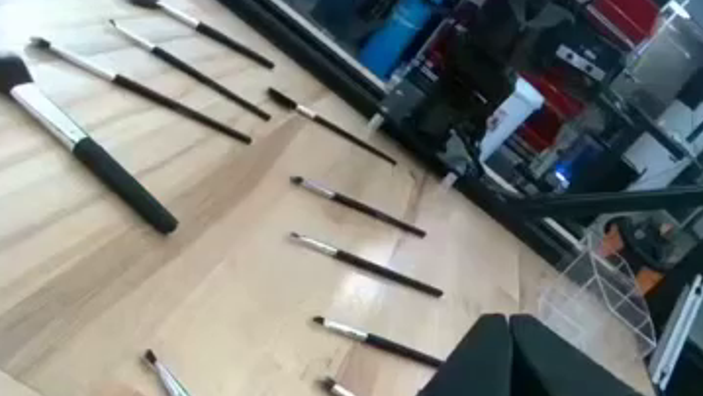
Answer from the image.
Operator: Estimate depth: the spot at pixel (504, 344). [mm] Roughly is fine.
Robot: 89 mm
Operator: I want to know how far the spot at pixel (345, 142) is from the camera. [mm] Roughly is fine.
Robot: 636 mm
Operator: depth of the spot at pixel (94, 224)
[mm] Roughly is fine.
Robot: 338 mm
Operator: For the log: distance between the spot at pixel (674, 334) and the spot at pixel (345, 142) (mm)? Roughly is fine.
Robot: 437 mm
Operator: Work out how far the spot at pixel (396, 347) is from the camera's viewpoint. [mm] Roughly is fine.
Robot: 403 mm
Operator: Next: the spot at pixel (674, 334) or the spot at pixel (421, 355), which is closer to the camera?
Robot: The spot at pixel (421, 355)
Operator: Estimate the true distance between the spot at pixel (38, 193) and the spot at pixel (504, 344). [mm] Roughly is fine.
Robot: 298 mm
